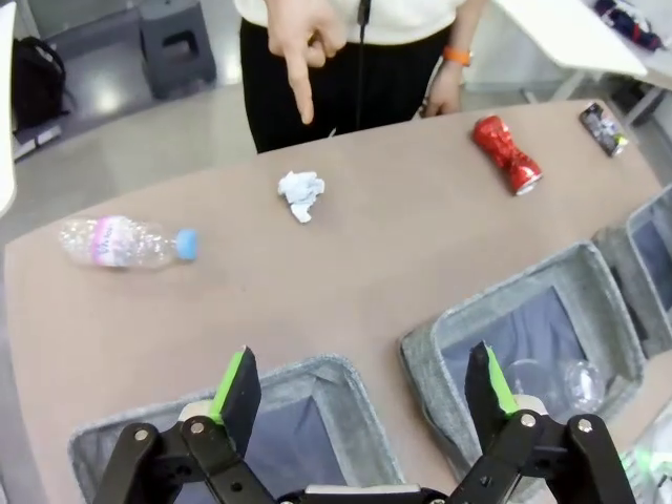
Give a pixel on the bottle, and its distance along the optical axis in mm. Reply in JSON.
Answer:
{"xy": [127, 242], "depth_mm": 366}

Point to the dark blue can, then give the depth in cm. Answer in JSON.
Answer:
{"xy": [604, 128], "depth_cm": 61.2}

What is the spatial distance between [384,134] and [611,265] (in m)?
0.399

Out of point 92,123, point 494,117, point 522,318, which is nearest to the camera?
point 522,318

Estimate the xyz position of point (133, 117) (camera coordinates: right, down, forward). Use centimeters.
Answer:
(-96.7, -66.3, 154.2)

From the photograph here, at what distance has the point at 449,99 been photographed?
26.18 inches

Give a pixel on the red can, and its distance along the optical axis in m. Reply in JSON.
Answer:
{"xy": [506, 154], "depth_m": 0.514}

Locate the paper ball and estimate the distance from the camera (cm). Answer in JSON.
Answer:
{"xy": [301, 193], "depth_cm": 43.7}

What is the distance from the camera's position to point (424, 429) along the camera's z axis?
0.382 metres

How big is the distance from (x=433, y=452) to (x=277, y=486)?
0.559 ft

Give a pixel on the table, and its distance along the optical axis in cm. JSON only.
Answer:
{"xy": [368, 253], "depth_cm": 45.5}

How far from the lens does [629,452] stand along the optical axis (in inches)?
20.91

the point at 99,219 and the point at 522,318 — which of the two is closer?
the point at 99,219

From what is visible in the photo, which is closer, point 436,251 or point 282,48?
point 282,48

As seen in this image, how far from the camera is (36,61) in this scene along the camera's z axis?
1174 millimetres

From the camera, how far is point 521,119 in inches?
23.87

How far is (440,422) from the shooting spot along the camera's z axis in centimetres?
33.9

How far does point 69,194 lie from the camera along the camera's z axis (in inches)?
52.86

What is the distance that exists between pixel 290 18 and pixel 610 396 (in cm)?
60.0

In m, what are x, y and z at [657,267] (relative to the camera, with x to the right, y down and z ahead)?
(0.589, 0.018, 0.527)

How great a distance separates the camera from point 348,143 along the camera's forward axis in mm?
516

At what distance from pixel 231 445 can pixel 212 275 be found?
0.345 metres
